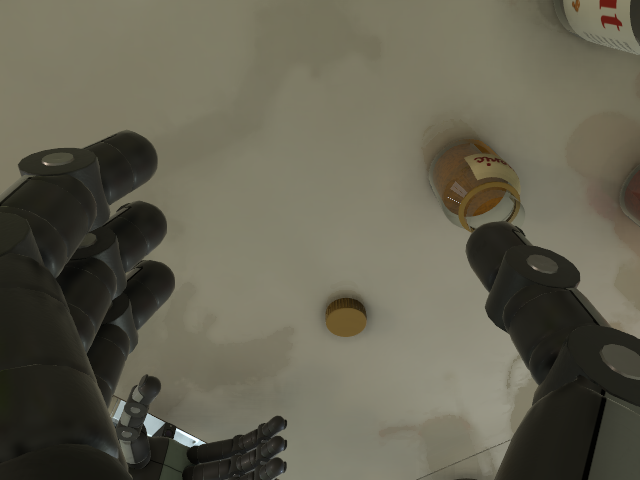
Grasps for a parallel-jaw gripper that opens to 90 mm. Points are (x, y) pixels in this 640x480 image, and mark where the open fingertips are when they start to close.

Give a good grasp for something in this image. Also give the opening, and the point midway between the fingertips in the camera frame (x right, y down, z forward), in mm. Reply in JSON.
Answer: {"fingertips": [[314, 316], [377, 311]], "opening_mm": 60, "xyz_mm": [25, 71, 394]}

